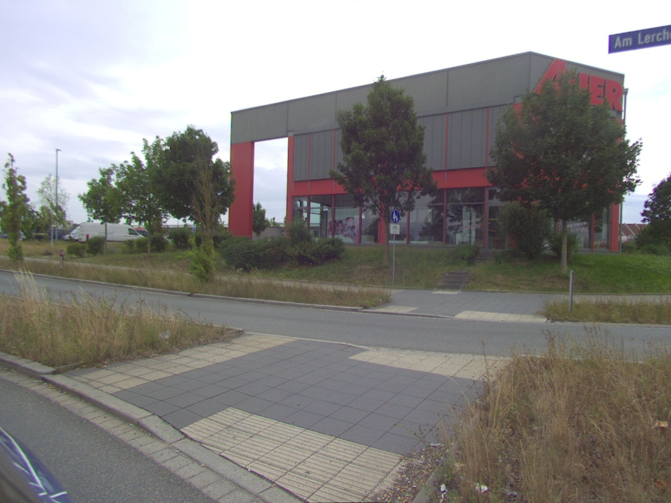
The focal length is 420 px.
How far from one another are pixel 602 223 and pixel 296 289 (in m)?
21.7

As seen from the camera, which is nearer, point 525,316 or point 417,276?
point 525,316

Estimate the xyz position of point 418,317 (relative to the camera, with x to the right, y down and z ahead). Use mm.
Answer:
(1989, 1535, 9930)

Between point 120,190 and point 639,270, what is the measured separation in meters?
33.5

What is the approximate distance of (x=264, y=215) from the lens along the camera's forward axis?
5662cm

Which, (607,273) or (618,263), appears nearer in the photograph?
(607,273)

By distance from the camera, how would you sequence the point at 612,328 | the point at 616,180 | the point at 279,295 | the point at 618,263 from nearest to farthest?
the point at 612,328 → the point at 279,295 → the point at 616,180 → the point at 618,263

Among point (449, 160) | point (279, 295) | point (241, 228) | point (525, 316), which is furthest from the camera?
point (241, 228)

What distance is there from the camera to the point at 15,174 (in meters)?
24.4

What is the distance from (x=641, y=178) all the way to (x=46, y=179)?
4222 centimetres

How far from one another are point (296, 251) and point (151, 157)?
14.5 metres

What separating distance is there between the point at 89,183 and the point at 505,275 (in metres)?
29.4

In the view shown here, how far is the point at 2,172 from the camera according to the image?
24.1 metres

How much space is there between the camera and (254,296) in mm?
13363

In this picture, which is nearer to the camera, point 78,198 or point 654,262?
point 654,262

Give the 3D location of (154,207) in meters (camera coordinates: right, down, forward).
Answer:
(-12.16, -2.88, 28.78)

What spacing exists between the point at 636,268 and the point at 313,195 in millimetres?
20058

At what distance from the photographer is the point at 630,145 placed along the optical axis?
15.2 metres

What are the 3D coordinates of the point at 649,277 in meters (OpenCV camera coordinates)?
(12.90, 1.03, 16.58)

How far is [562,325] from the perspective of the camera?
8768 millimetres

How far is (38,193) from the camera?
36.0 metres

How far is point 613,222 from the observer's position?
80.7ft

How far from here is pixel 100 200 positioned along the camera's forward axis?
31380 millimetres
